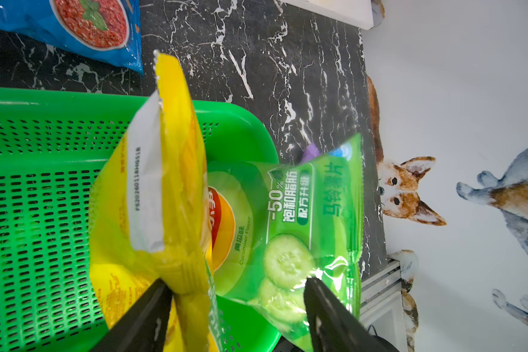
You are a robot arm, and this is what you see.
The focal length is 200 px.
> How much lateral travel brings the tool tip in line with the green bag at (302, 210)?
1: 47 mm right
2: 47 mm left
1
> If the end effector wanted to touch the green basket at (18, 99), how should it shift along each of its own axes?
1: 153 mm left / 67 mm up / 84 mm forward
2: 153 mm left / 67 mm down / 84 mm forward
3: 153 mm right / 67 mm up / 84 mm forward
4: 153 mm right / 67 mm down / 84 mm forward
1
> distance from camera to the green bag at (302, 210)?
1: 374 mm
2: 581 mm
3: 155 mm
4: 241 mm
3
